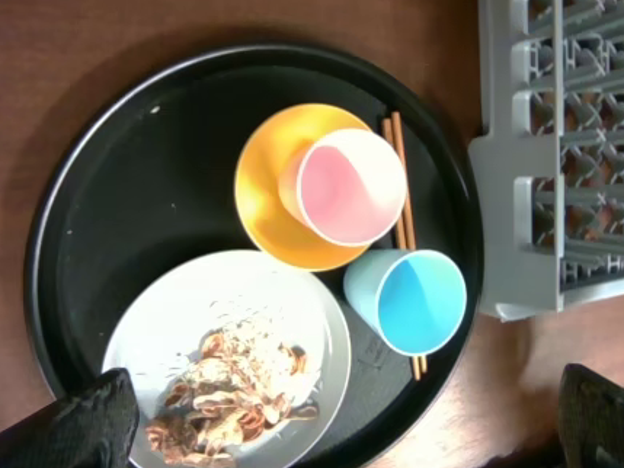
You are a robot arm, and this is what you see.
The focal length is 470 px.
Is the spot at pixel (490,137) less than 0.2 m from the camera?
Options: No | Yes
No
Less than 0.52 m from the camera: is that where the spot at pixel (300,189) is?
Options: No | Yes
Yes
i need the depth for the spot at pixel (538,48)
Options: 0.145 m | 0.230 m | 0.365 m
0.365 m
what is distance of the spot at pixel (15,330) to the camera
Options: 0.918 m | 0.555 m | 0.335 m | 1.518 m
0.335 m
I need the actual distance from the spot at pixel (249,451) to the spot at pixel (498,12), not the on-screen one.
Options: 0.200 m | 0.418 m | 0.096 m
0.418 m
